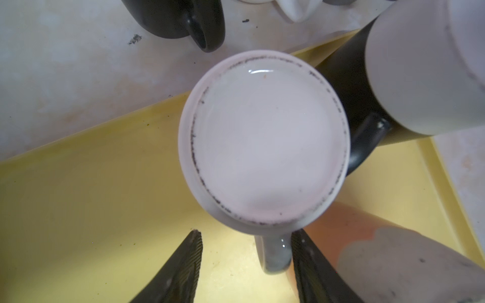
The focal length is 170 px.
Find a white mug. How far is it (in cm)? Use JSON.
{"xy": [263, 136], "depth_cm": 7.5}
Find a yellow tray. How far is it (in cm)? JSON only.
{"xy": [78, 209], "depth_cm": 13.6}
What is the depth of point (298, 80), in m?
0.08
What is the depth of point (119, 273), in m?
0.14
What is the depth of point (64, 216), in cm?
13.5
